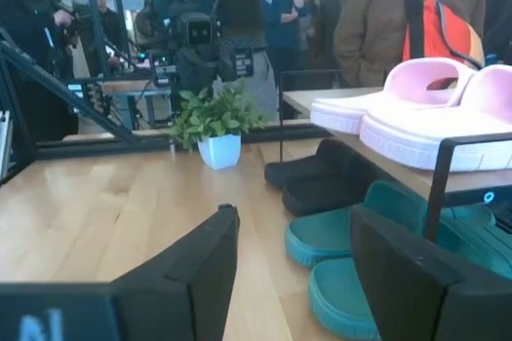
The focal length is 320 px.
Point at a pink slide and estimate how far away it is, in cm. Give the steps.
Location: (337, 113)
Endpoints: (311, 118), (474, 70)
Apparent span = √((474 − 311)² + (118 − 70)²) = 170 px
Physical span ≈ 16.2 cm
Depth = focal length × physical span ÷ apparent span = 320 × 16.2 ÷ 170 = 30.5 cm
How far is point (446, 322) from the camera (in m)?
0.059
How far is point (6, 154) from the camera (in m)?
0.592
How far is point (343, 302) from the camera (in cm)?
27.5
